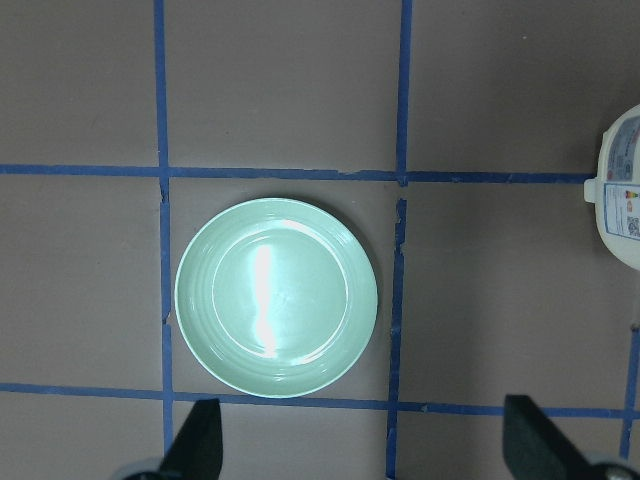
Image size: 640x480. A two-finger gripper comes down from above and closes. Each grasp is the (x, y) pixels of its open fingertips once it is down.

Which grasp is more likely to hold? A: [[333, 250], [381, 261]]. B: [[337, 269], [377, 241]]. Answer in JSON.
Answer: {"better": "B", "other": "slips"}

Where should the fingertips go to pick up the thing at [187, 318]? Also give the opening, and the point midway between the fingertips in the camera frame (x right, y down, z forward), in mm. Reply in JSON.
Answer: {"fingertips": [[339, 291], [390, 279]], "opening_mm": 53, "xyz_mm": [42, 48, 478]}

